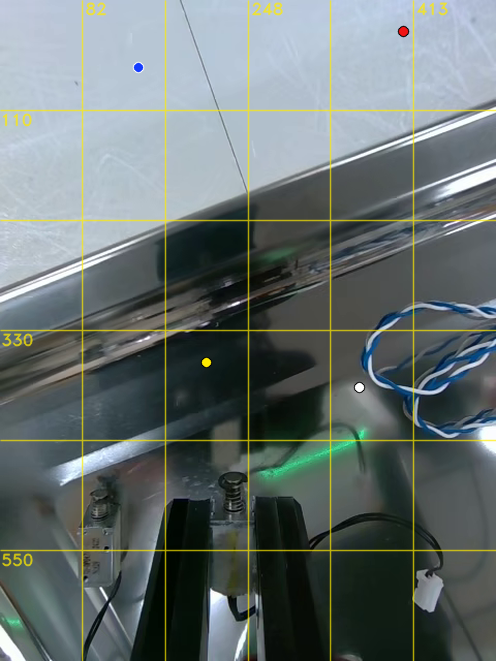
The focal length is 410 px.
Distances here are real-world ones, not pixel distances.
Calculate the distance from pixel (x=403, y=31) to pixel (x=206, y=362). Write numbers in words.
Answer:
Four inches.
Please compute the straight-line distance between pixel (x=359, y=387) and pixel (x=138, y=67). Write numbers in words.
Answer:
Four inches.
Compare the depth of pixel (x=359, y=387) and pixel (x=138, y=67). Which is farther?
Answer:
Pixel (x=359, y=387).
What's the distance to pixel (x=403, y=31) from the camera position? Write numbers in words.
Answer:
Four inches.
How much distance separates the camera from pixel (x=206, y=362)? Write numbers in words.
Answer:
Five inches.
